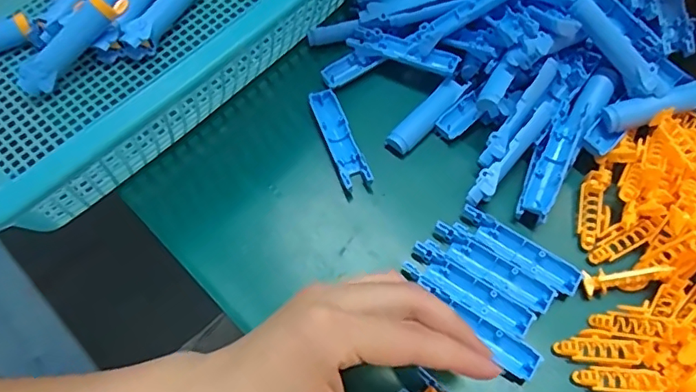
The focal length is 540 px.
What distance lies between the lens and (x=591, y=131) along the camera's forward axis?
343mm

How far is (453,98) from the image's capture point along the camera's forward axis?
0.372m

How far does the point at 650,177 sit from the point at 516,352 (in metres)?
0.129

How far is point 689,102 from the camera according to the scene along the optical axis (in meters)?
0.334

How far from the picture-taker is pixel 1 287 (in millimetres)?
999

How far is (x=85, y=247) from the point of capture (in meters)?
1.007

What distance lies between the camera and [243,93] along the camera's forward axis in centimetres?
38.0

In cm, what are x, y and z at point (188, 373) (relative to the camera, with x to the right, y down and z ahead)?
(-7.5, 8.4, 25.4)

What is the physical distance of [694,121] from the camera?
0.344 m

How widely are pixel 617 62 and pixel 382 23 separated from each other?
0.514ft

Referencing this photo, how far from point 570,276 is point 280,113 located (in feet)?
0.719

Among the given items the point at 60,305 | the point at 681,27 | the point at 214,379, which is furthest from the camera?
the point at 60,305

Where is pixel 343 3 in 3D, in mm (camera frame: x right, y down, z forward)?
(-3, -147, 413)

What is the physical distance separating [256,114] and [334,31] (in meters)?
0.083

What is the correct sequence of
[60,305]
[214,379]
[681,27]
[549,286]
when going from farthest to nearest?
[60,305], [681,27], [549,286], [214,379]

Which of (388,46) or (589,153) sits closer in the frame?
(589,153)

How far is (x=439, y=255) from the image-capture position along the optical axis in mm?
321

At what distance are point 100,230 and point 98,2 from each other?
708 mm

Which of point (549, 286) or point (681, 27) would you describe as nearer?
point (549, 286)

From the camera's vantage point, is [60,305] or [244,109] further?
[60,305]

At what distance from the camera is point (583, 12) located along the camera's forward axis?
0.335 metres

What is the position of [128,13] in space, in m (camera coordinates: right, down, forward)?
(-0.159, -0.132, 0.391)

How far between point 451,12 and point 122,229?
832 millimetres
